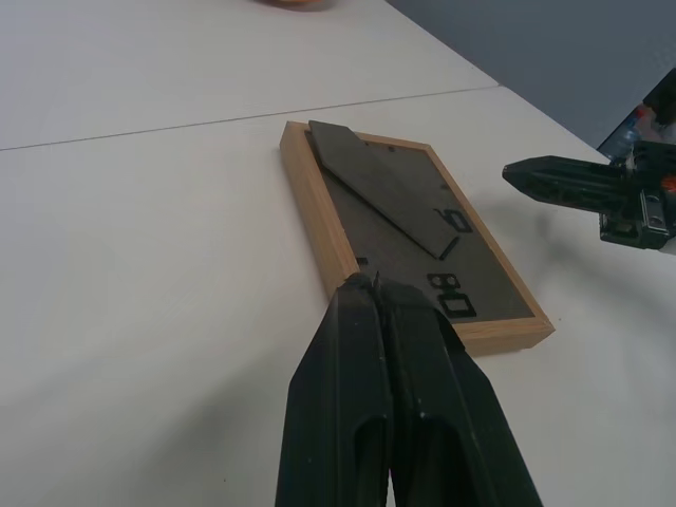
(1) Find the depth of point (648,187). Measure in inches.
Solution: Around 9.8 inches
(2) Find the depth of point (519,297). Measure in inches.
Solution: Around 9.0 inches
(3) Find the depth of point (361,223). Measure in inches.
Solution: Around 8.7 inches
(4) Find the depth of point (229,141). Measure in inches.
Solution: Around 10.7 inches
(5) Find the depth of point (464,396). Measure in inches.
Solution: Around 2.4 inches
(6) Find the depth of point (35,163). Measure in inches.
Solution: Around 8.0 inches
(7) distance from camera to point (627,183)? Measure in inches.
Solution: Around 10.1 inches
(8) how far is point (361,223) from point (648,187) in real life
Measure in inches.
Solution: Around 7.0 inches
